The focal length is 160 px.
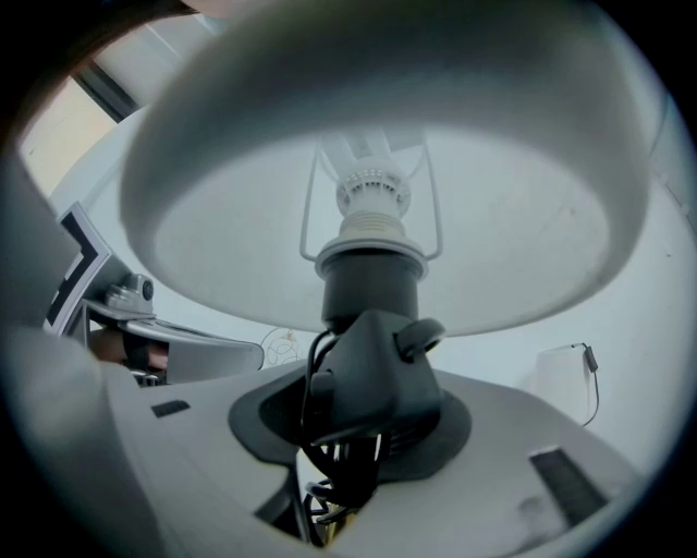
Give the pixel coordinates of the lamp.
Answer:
[369, 271]

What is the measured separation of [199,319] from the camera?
1.476ft

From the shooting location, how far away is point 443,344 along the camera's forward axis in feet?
1.568

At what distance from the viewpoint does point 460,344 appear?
17.91 inches

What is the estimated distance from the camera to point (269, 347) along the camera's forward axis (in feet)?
1.660

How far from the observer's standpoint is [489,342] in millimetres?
414

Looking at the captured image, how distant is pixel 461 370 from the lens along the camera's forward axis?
423 mm

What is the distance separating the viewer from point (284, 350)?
50.1 centimetres

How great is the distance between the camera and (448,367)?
44.4cm
